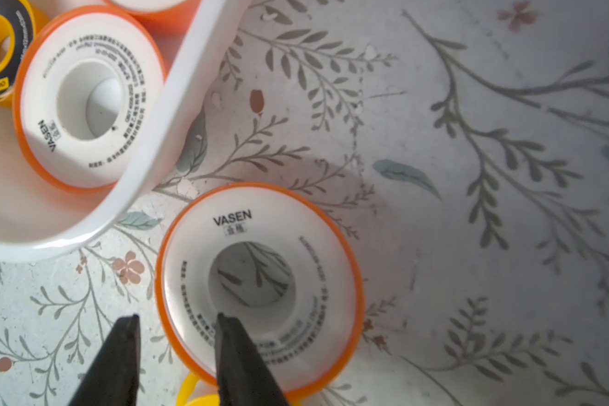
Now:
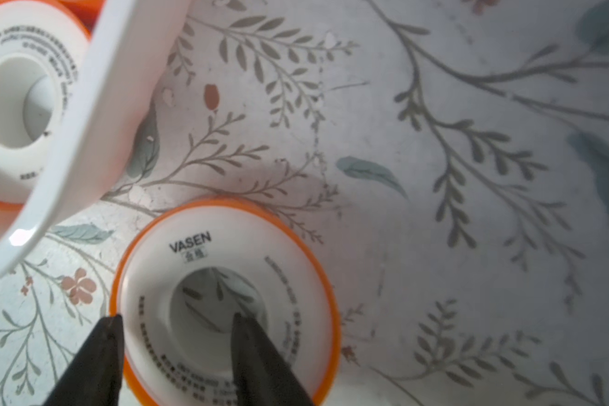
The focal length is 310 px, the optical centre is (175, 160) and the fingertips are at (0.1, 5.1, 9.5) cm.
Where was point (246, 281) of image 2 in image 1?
[283, 269]
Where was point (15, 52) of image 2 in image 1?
[89, 57]
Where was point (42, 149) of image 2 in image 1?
[109, 141]
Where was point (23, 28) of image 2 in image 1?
[96, 37]
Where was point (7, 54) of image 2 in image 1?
[82, 58]
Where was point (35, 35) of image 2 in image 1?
[106, 43]
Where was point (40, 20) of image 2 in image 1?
[112, 31]
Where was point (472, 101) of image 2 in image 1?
[507, 112]
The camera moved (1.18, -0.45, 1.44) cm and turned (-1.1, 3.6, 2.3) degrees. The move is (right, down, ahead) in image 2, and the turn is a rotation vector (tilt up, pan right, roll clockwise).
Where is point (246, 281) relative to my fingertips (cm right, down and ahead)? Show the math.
In image 1: (283, 269)
Lens distortion: small
Without the rotation = (283, 269) rotated by (1.1, -3.6, -2.3) degrees = (265, 256)
Shift in y = 256 - 281 = -25 px
Pixels from centre = 256 - 160 = 96 px
Depth = (focal length * move down - pixels from centre * move ahead) / shift = (310 * (-0.45) - 96 * 1.44) / (-25) = (-139.5 - 138.24) / (-25) = -277.74 / (-25) = 11.1 cm
Right of the camera ~ 2.6 cm
Down from the camera ~ 4.0 cm
From the fingertips = (right, down, depth) - fingertips = (2.6, 4.0, 11.1) - (0.1, 5.1, 9.5) = (2.5, -1.1, 1.6) cm
Between the fingers? no
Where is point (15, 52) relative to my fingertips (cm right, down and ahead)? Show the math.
In image 1: (89, 57)
Lens distortion: small
Without the rotation = (89, 57) rotated by (1.1, -3.6, -2.3) degrees = (63, 52)
Shift in x = 63 - 15 = 48 px
Pixels from centre = 63 - 175 = -112 px
Depth = (focal length * move right - pixels from centre * move ahead) / shift = (310 * 1.18 - (-112) * 1.44) / 48 = (365.8 - (-161.28)) / 48 = 527.08 / 48 = 11.0 cm
Right of the camera ~ -5.7 cm
Down from the camera ~ -3.6 cm
From the fingertips = (right, down, depth) - fingertips = (-5.7, -3.6, 11.0) - (0.1, 5.1, 9.5) = (-5.8, -8.7, 1.5) cm
Between the fingers? no
